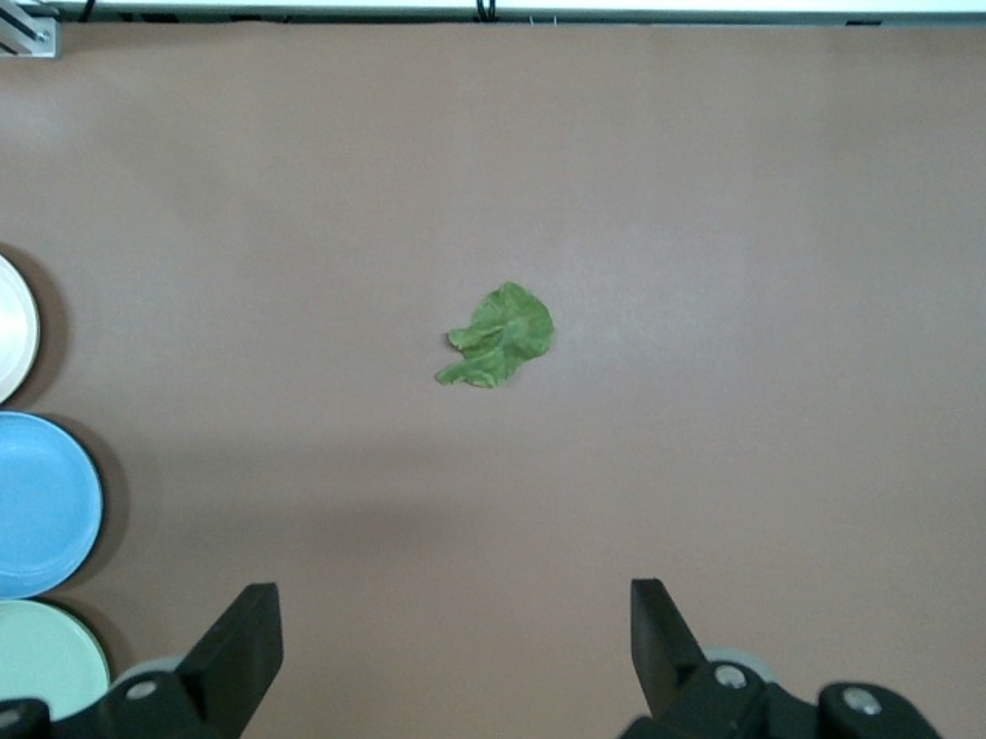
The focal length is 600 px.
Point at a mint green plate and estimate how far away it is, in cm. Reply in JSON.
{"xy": [48, 662], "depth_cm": 63.9}
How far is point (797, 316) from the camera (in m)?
0.643
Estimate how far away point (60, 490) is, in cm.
63.8
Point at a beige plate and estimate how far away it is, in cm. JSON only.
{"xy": [14, 325], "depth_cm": 62.9}
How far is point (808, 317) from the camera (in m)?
0.643
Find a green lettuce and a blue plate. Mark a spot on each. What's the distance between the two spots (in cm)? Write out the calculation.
Green lettuce: pixel (501, 337), depth ≈ 64.0 cm
Blue plate: pixel (39, 504), depth ≈ 64.0 cm
Difference in the image plane ≈ 53.2 cm
Depth difference = 64.0 − 64.0 = 0.0 cm
Distance = √(difference in the image plane² + depth difference²) = √(53.2² + 0.0²) = 53.2 cm
